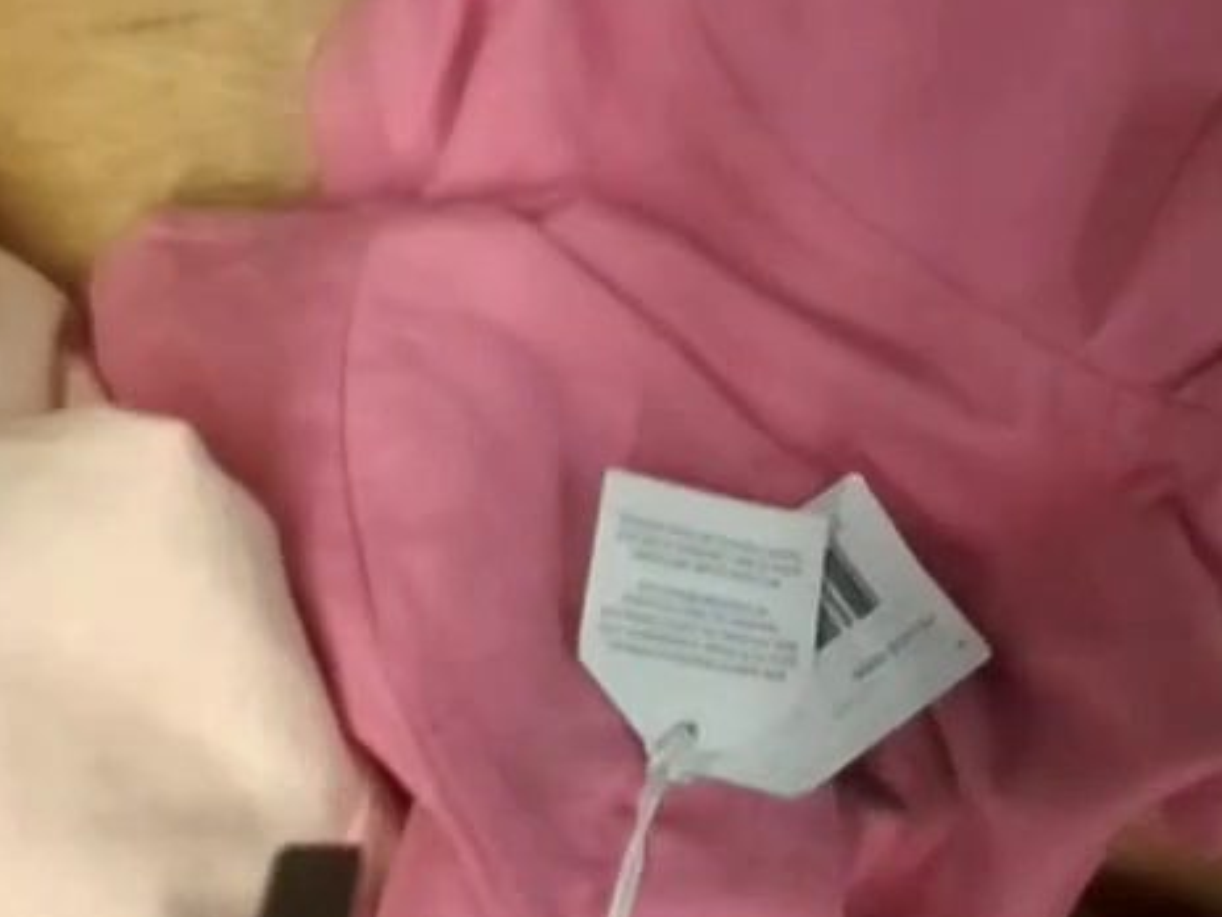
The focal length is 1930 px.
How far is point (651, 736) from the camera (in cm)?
25.1
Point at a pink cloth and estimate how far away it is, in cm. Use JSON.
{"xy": [815, 175], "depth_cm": 26.7}
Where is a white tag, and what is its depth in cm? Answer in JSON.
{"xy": [696, 636], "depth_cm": 25.5}
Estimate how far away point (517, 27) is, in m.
0.265
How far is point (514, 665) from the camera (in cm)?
24.3
